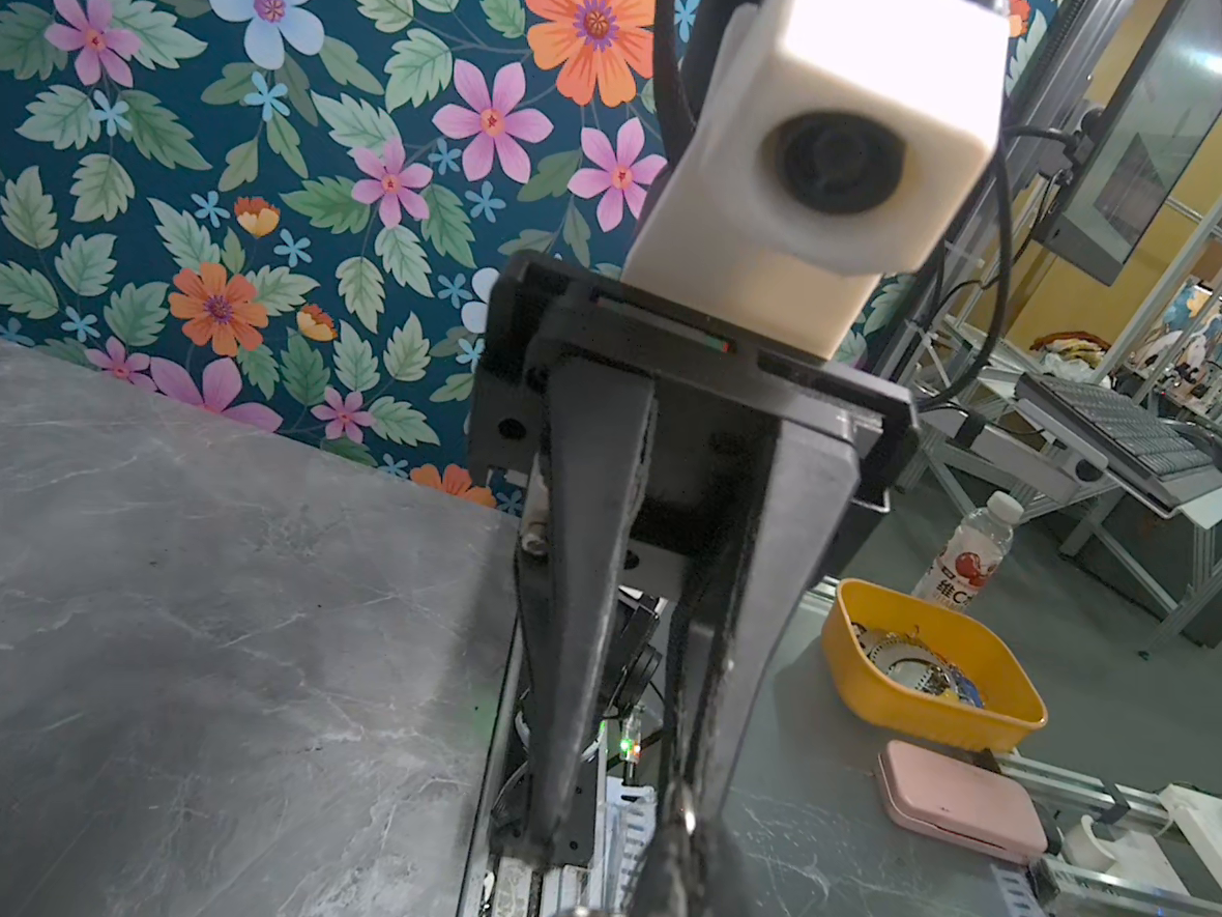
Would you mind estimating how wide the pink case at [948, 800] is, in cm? 7.6 centimetres
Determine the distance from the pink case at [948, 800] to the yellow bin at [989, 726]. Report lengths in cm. 11.1 centimetres
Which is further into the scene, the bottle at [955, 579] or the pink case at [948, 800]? the bottle
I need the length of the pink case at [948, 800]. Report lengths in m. 0.169 metres
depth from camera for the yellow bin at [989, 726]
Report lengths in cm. 71.2 centimetres
